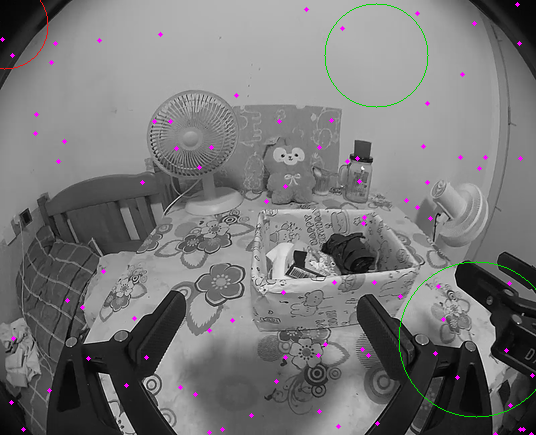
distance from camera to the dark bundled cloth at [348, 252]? Depth: 245 millimeters.
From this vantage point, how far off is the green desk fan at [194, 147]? About 394 millimeters from the camera.
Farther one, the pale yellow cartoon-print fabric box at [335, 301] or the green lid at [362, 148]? The green lid, I'd say.
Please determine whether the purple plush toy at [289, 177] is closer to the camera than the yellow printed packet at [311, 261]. no
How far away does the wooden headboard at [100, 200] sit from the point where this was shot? The camera is 621 millimeters from the wooden headboard at [100, 200].
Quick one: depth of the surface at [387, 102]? I'd estimate 527 millimeters.
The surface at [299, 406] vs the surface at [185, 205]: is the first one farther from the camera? no
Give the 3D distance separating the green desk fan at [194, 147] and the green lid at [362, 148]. Roughly 437 millimeters in a straight line.
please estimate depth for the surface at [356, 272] It's roughly 234 millimeters from the lens.
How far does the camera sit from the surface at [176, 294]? The surface at [176, 294] sits about 99 millimeters away.
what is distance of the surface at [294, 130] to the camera I'd say 594 millimeters.
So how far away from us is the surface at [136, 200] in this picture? It's 642 millimeters away.
